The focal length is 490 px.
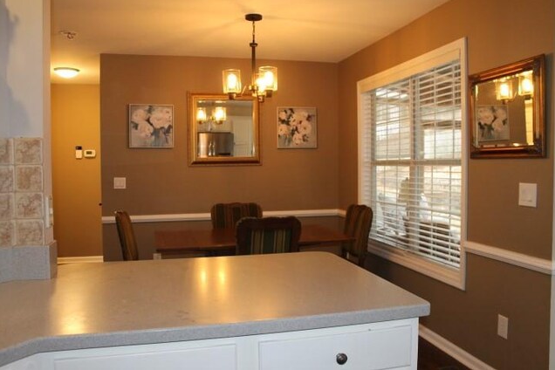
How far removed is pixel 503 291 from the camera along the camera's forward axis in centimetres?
277

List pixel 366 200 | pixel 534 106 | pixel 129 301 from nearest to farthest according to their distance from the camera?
pixel 129 301 → pixel 534 106 → pixel 366 200

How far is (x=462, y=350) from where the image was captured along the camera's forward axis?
125 inches

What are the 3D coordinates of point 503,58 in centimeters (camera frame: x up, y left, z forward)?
(71, -127, 274)

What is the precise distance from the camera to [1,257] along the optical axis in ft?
5.46

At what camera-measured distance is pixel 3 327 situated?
4.06ft

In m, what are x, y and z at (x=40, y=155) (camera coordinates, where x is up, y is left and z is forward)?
(0.10, 0.82, 1.68)

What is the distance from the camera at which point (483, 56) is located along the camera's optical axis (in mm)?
2908

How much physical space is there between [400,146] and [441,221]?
33.0 inches

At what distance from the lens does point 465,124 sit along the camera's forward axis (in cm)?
306

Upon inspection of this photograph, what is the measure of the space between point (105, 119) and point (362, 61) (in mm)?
2498

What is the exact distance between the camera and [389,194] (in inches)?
166

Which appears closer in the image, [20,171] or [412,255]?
[20,171]

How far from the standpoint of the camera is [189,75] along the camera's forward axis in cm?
478

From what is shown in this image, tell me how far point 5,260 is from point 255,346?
0.96m

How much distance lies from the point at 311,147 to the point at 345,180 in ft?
1.62

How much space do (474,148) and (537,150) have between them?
517 mm

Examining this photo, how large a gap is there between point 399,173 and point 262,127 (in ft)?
5.11

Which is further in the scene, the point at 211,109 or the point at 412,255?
the point at 211,109

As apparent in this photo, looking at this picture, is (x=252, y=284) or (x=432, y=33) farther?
(x=432, y=33)

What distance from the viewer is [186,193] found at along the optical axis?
480 centimetres

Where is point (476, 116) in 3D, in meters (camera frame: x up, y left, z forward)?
(0.42, -1.21, 2.94)

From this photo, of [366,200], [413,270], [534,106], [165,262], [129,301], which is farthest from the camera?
[366,200]
